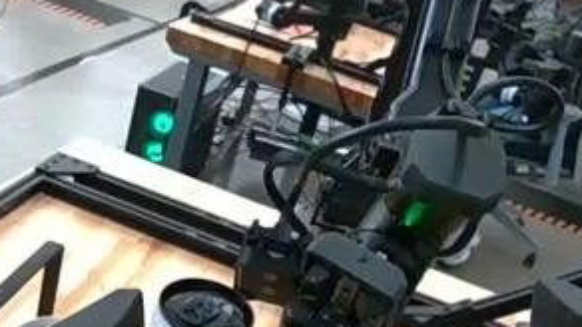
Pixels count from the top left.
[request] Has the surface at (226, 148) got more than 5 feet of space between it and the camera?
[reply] yes
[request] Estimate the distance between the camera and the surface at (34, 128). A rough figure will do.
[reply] Looks like 10 feet.
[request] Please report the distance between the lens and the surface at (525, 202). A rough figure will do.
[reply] About 12 feet from the camera.
